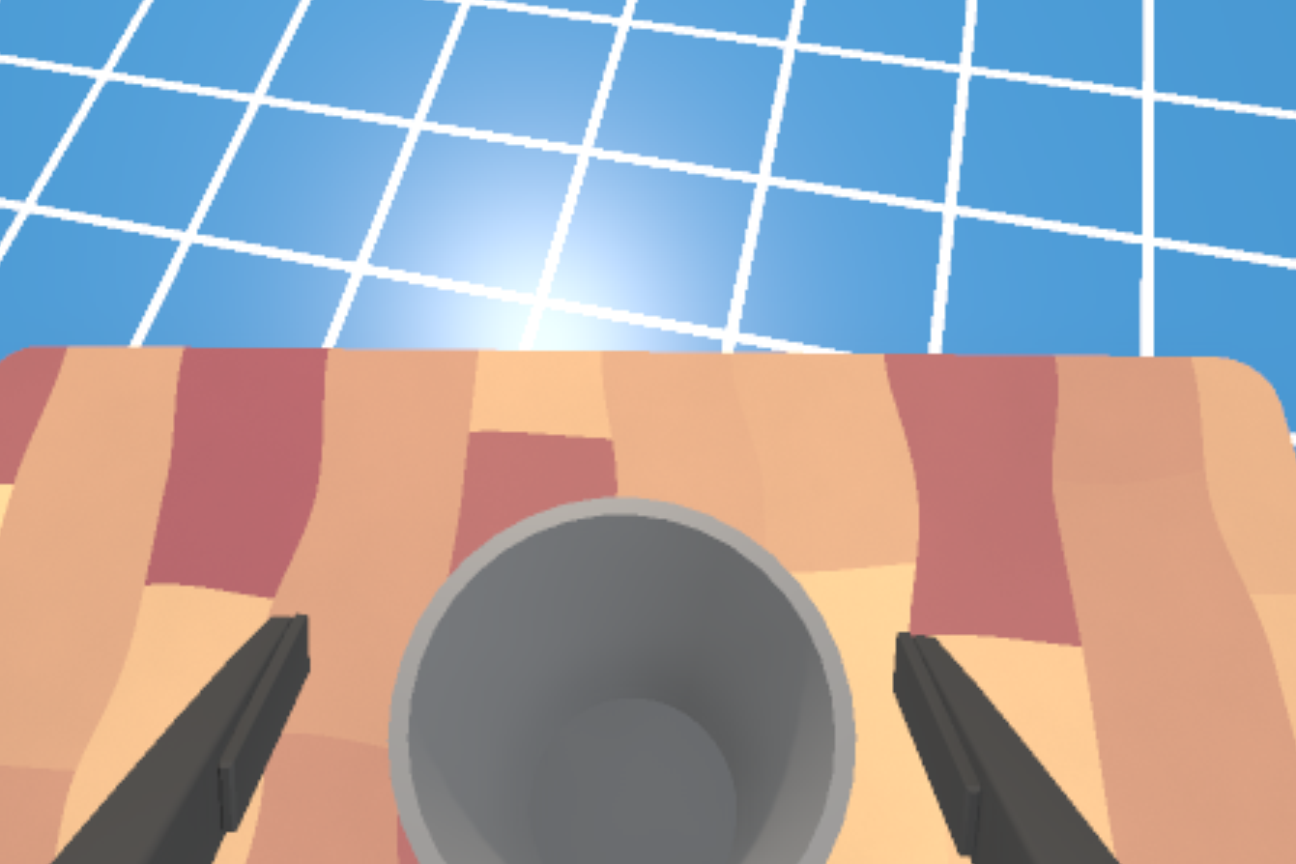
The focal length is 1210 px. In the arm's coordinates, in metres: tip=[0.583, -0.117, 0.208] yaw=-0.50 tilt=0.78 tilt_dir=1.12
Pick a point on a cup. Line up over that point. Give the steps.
Cup: pixel (621, 737)
Going straight down, the gripper lands at: (628, 813)
Offset right in the picture ≈ -0.001 m
Offset up in the picture ≈ 0.015 m
Picture right, in the arm's axes = (cos(yaw), sin(yaw)) = (cos(-0.50), sin(-0.50)) = (0.878, -0.479)
Picture up, in the arm's axes = (-sin(yaw), cos(yaw)) = (0.479, 0.878)
Move = offset right × picture right + offset up × picture up = -0.001 × (0.878, -0.479) + 0.015 × (0.479, 0.878) = (0.006, 0.014) m
Target = tip + move = (0.583, -0.117) + (0.006, 0.014) = (0.589, -0.103) m
Length of the move = √(0.006² + 0.014²) = 0.015 m
Lined up before the move (within 0.02 m)? 0.015 < 0.02, so yes
